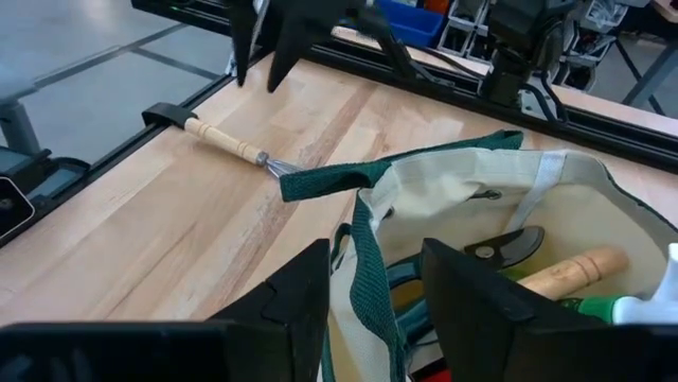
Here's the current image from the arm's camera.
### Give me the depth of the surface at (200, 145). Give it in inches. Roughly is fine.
Approximately 15 inches

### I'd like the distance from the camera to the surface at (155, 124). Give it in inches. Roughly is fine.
Approximately 15 inches

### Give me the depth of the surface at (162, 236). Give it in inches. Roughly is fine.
Approximately 11 inches

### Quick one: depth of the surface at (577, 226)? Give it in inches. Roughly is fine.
Approximately 8 inches

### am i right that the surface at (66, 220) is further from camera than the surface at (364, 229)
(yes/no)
Yes

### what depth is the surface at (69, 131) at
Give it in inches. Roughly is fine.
Approximately 62 inches

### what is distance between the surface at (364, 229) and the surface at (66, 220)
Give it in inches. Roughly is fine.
Approximately 11 inches

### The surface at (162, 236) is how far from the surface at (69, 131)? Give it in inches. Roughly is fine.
Approximately 68 inches

